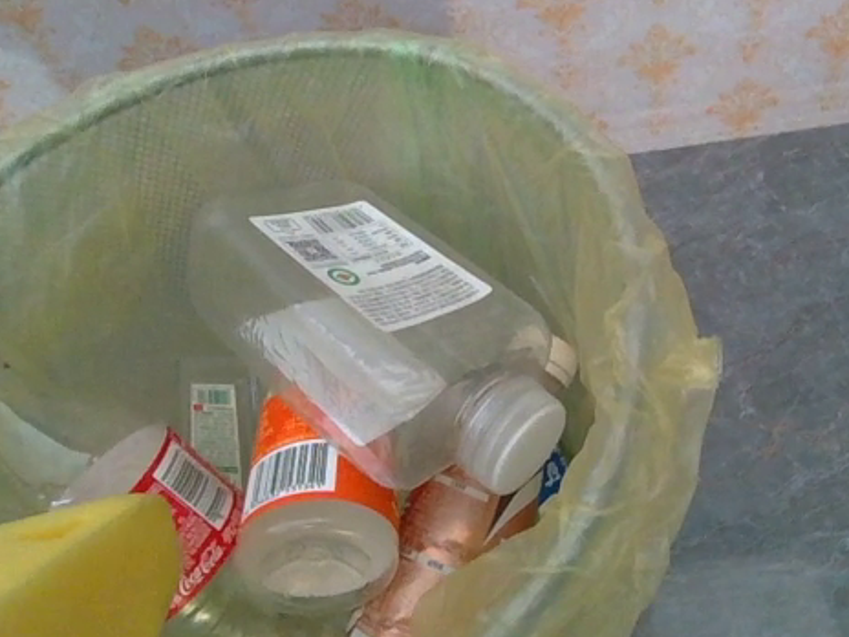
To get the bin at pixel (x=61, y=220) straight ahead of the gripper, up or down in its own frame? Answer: down
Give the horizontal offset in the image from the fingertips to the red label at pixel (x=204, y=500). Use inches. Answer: 4.8 inches to the left
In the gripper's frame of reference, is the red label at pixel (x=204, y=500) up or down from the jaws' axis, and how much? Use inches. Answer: 4.8 inches down
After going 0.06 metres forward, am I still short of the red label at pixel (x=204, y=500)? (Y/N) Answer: Y
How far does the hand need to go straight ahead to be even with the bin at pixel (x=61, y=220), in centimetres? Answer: 19.1 centimetres
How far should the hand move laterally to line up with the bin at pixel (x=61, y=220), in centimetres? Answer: 18.7 centimetres to the left
